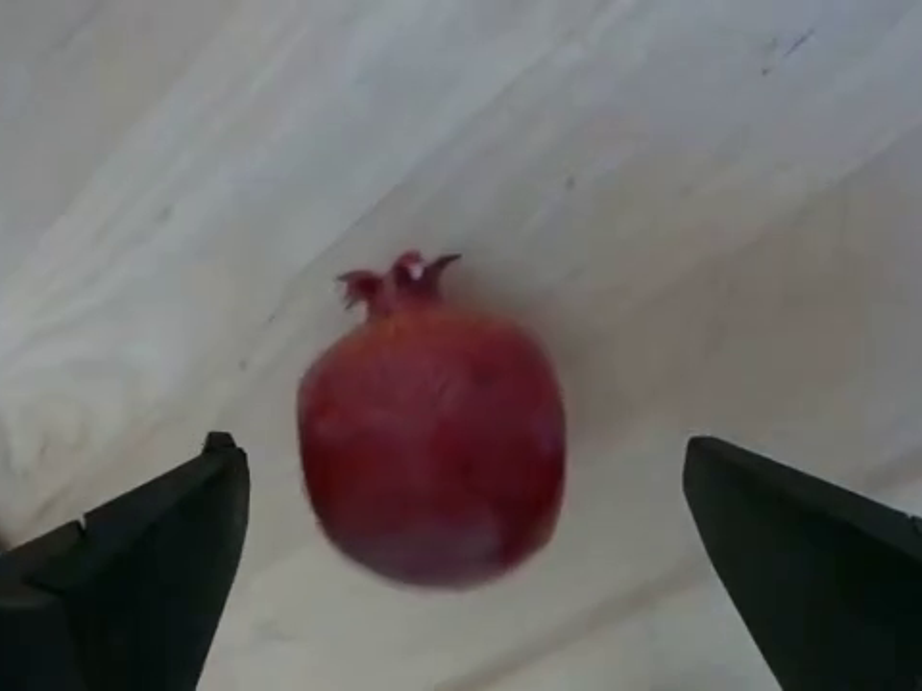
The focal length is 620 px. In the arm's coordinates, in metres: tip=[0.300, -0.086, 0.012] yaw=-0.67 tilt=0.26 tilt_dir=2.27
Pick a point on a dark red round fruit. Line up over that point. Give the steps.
Dark red round fruit: at (433, 413)
Where the gripper would land: (465, 460)
Gap right in the picture: about -0.002 m
Gap up in the picture: about 0.015 m
Picture right, in the arm's axes = (cos(yaw), sin(yaw)) = (cos(-0.67), sin(-0.67)) = (0.784, -0.621)
Picture up, in the arm's axes = (-sin(yaw), cos(yaw)) = (0.621, 0.784)
Move = gap right * picture right + gap up * picture up = -0.002 * (0.784, -0.621) + 0.015 * (0.621, 0.784) = (0.008, 0.013) m
New position = tip + move = (0.300, -0.086) + (0.008, 0.013) = (0.308, -0.073) m
Distance to move = sqrt(0.008^2 + 0.013^2) = 0.015 m
Lined up to begin with (within 0.02 m)? 0.015 < 0.02, so yes
